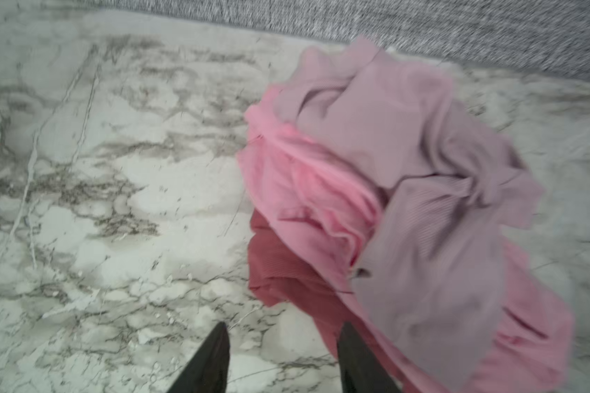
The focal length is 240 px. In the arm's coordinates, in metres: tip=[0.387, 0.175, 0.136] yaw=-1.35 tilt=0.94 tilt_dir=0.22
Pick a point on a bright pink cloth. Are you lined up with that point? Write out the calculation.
Bright pink cloth: at (305, 189)
Spot straight below the gripper: (284, 333)
Gap right in the picture ~ 0.017 m
Gap up in the picture ~ 0.094 m
Picture right, in the arm's axes = (cos(yaw), sin(yaw)) = (cos(-1.35), sin(-1.35)) = (0.219, -0.976)
Picture up, in the arm's axes = (-sin(yaw), cos(yaw)) = (0.976, 0.219)
Move = gap right * picture right + gap up * picture up = 0.017 * (0.219, -0.976) + 0.094 * (0.976, 0.219) = (0.095, 0.004) m
Goal = tip + move = (0.387, 0.175) + (0.095, 0.004) = (0.482, 0.179) m
Length of the move = sqrt(0.095**2 + 0.004**2) = 0.095 m
Lined up (within 0.02 m)? 0.095 >= 0.02, so no
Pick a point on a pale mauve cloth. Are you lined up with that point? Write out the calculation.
Pale mauve cloth: at (432, 163)
Spot straight below the gripper: (284, 333)
Gap right in the picture ~ 0.105 m
Gap up in the picture ~ 0.098 m
Picture right, in the arm's axes = (cos(yaw), sin(yaw)) = (cos(-1.35), sin(-1.35)) = (0.219, -0.976)
Picture up, in the arm's axes = (-sin(yaw), cos(yaw)) = (0.976, 0.219)
Move = gap right * picture right + gap up * picture up = 0.105 * (0.219, -0.976) + 0.098 * (0.976, 0.219) = (0.119, -0.081) m
Goal = tip + move = (0.387, 0.175) + (0.119, -0.081) = (0.506, 0.094) m
Length of the move = sqrt(0.119**2 + (-0.081)**2) = 0.144 m
Lined up (within 0.02 m)? 0.144 >= 0.02, so no
